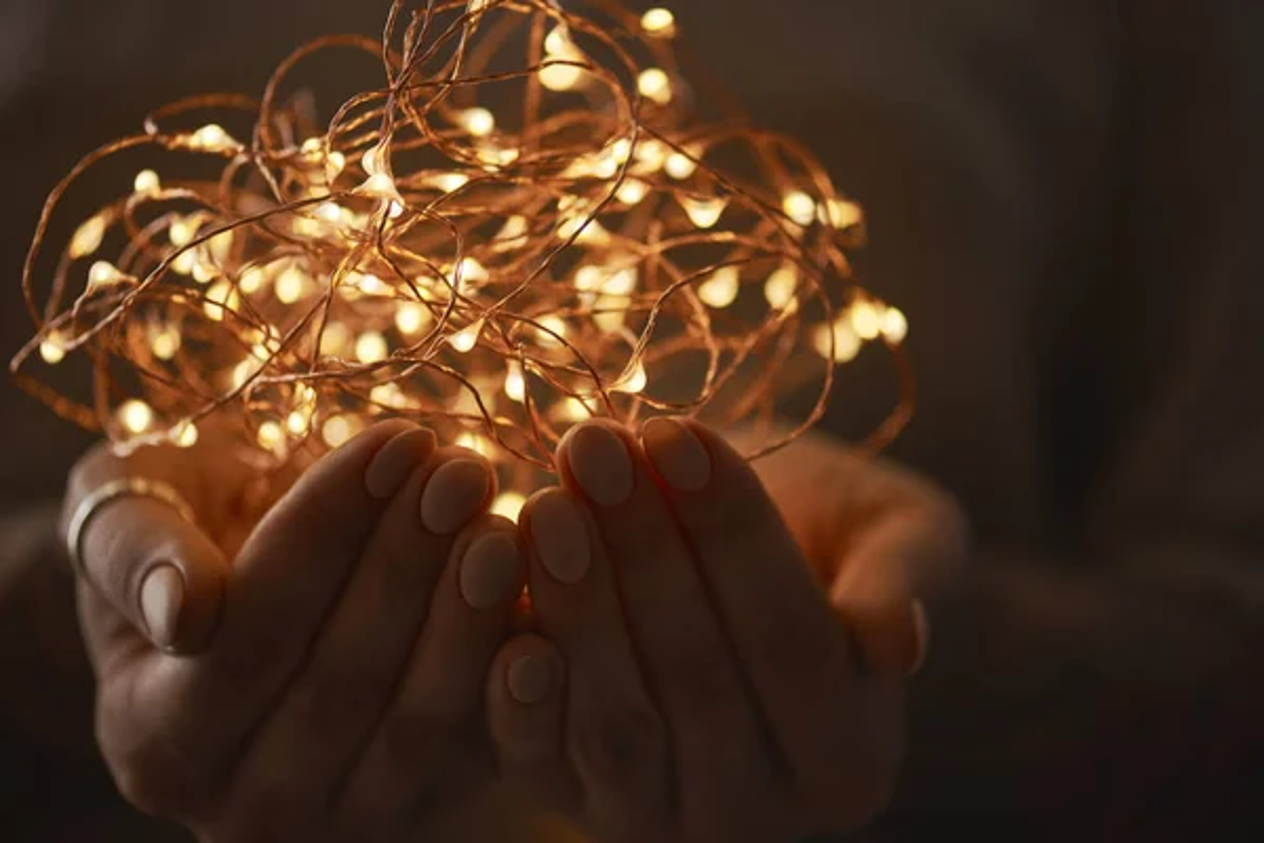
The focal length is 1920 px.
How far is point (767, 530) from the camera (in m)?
0.293
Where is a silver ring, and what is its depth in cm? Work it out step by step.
Position in the image: (112, 496)
Edges: (66, 534), (171, 487)
Apparent span = √((171 - 66)² + (534 - 487)²) = 115 px
Physical span ≈ 1.9 cm
Depth = focal length · physical span / apparent span = 1920 · 1.9 / 115 = 31.7 cm
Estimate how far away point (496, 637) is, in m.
0.300
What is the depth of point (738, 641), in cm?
30.2
